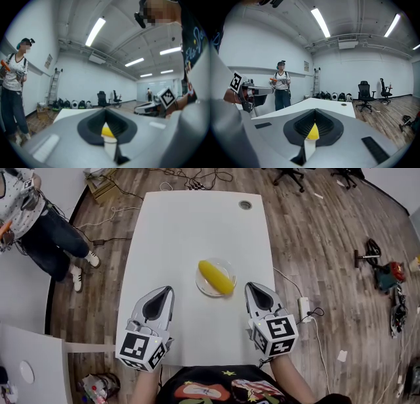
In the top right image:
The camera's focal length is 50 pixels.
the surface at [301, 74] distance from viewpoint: 2.40 metres
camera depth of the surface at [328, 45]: 2.44 metres
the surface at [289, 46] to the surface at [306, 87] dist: 2.21 metres
